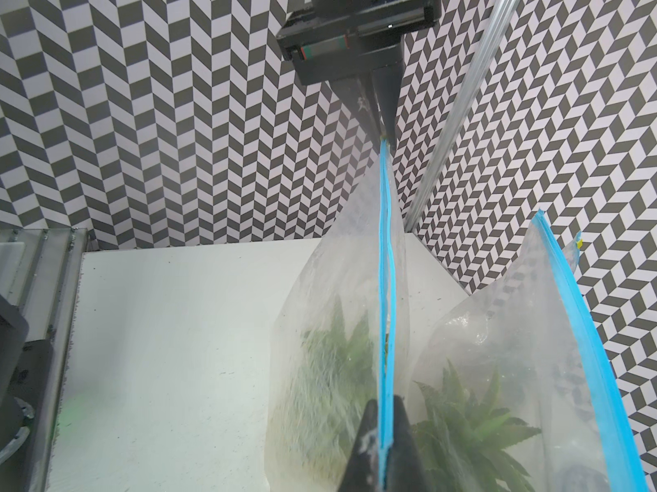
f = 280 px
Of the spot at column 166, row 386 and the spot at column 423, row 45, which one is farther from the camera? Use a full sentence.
Ranking the spot at column 423, row 45 and the spot at column 166, row 386 by depth, the farther comes out as the spot at column 423, row 45.
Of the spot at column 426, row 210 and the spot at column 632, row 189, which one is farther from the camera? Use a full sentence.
Ranking the spot at column 632, row 189 and the spot at column 426, row 210 by depth, the farther comes out as the spot at column 426, row 210.
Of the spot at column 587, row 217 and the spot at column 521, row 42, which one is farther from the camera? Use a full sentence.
Ranking the spot at column 521, row 42 and the spot at column 587, row 217 by depth, the farther comes out as the spot at column 521, row 42.
